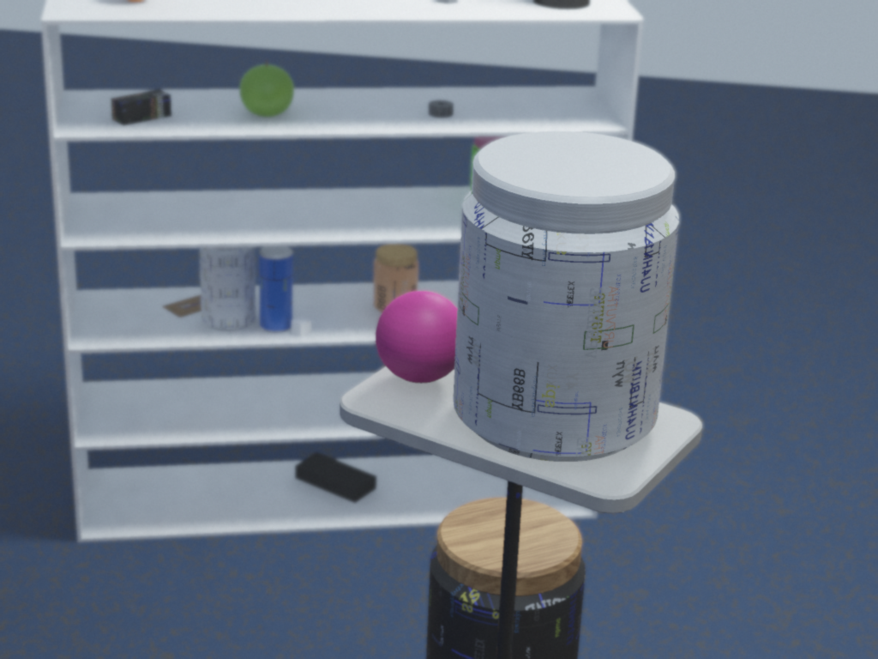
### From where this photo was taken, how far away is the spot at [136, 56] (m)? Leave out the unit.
5.13

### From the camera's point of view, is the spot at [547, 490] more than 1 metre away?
No

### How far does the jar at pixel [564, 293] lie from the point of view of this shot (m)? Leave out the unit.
0.61

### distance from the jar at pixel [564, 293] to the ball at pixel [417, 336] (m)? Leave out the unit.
0.09

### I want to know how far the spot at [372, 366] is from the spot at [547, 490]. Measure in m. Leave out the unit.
2.62

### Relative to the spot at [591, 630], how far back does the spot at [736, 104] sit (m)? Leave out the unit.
2.42

